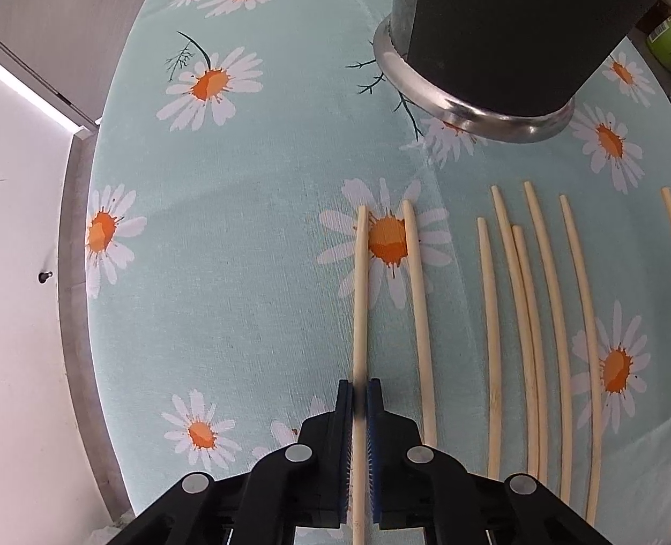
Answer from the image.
<question>How far would I have to move to get from the surface at (140, 374) to the daisy-print tablecloth at (232, 249) in a straight line?
A) 7 cm
B) 4 cm
C) 2 cm
D) 1 cm</question>
<answer>A)</answer>
<question>depth of the daisy-print tablecloth at (232, 249)
A) 14 cm
B) 22 cm</question>
<answer>A)</answer>
<question>The surface at (625, 298) is how far from the camera?
A) 12 cm
B) 5 cm
C) 8 cm</question>
<answer>A)</answer>
